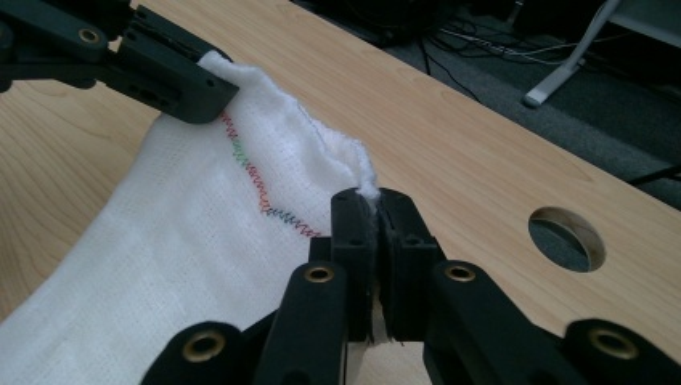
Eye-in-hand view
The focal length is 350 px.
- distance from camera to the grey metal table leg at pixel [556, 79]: 58 inches.
